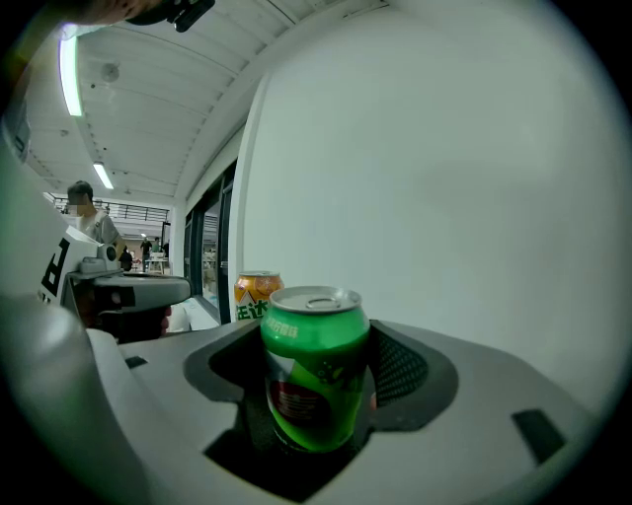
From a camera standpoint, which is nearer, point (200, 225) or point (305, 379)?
point (305, 379)

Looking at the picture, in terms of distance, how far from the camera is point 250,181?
0.591 m

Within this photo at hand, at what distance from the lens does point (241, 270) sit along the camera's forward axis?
58.8 cm

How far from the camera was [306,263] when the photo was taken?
380 millimetres

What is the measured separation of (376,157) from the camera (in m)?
0.280

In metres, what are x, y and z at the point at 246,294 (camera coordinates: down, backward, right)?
(0.051, -0.154, -0.081)

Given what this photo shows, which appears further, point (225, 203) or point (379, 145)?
point (225, 203)

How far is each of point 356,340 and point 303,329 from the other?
36mm

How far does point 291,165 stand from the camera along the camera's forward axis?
43.4 centimetres

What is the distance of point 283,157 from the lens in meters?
0.459

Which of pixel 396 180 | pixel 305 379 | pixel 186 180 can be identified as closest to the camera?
pixel 305 379

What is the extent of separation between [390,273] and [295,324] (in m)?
0.233

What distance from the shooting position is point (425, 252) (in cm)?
22.8

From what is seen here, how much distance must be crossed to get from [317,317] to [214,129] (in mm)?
2293

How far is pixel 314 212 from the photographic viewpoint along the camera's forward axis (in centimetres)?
37.2

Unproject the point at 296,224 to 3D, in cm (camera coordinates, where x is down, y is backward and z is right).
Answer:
(-6.9, -40.6, -6.0)

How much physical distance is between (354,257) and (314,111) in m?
0.487
